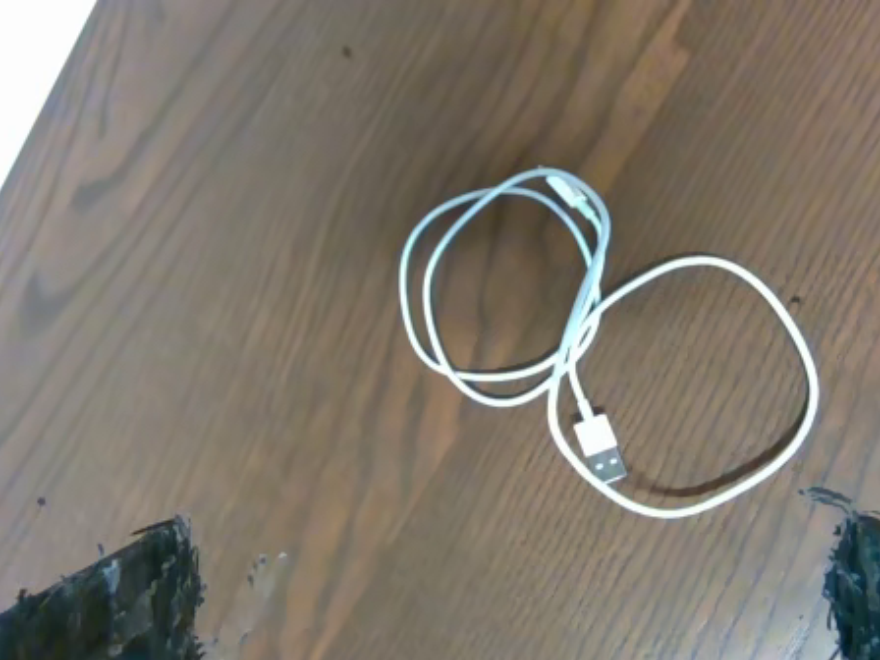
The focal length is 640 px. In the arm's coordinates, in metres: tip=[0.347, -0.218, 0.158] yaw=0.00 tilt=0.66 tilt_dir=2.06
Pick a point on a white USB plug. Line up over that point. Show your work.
White USB plug: pixel (600, 450)
Spot straight below the gripper: (648, 497)
Offset right in the picture: about -0.019 m
Offset up in the picture: about 0.018 m
Picture right, in the arm's axes = (cos(yaw), sin(yaw)) = (cos(0.00), sin(0.00)) = (1.000, 0.000)
Picture up, in the arm's axes = (-sin(yaw), cos(yaw)) = (0.000, 1.000)
Move = offset right * picture right + offset up * picture up = -0.019 * (1.000, 0.000) + 0.018 * (0.000, 1.000) = (-0.019, 0.018) m
Target = tip + move = (0.347, -0.218) + (-0.019, 0.018) = (0.328, -0.200) m
Distance to move = sqrt((-0.019)^2 + 0.018^2) = 0.026 m
Lined up already (within 0.02 m)? 0.026 >= 0.02, so no
